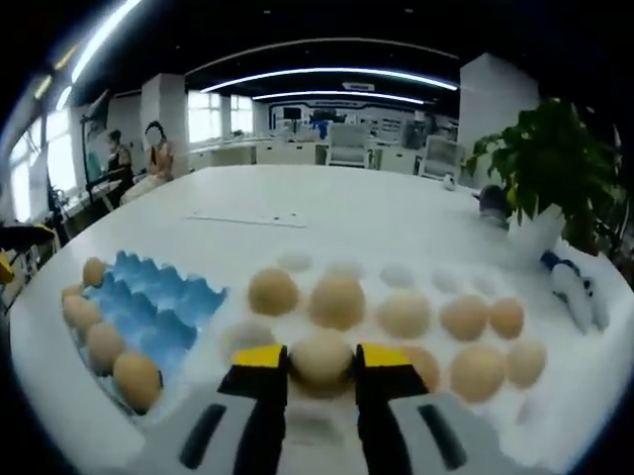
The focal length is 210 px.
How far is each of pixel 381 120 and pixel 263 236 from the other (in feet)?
23.533

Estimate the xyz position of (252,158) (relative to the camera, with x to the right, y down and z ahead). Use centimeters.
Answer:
(-114.6, -141.2, 346.2)

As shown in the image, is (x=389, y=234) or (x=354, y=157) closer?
(x=389, y=234)

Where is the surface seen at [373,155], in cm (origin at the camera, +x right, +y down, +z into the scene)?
(66.9, -99.2, 234.6)

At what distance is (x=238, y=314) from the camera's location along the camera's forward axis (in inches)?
5.67

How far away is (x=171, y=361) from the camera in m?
0.103

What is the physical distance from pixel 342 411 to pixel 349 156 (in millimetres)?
2445

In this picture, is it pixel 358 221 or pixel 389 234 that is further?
pixel 358 221

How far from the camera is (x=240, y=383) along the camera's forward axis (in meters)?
0.060

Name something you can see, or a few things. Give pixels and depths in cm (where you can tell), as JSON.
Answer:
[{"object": "blue egg tray", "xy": [158, 300], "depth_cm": 15.4}, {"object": "white tray", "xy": [395, 275], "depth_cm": 19.0}, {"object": "potted plant", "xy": [547, 164]}, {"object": "seated person", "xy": [153, 159], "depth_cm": 160.4}]

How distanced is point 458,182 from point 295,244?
107.33 inches

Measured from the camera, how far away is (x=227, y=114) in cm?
523.9

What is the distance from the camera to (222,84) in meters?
4.126

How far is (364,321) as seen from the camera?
0.140 meters

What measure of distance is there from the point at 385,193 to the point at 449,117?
22.045 ft

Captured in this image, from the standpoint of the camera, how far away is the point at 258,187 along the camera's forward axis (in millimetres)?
584

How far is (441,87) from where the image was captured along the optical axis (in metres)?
3.938

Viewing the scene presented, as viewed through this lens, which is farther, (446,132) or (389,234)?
(446,132)
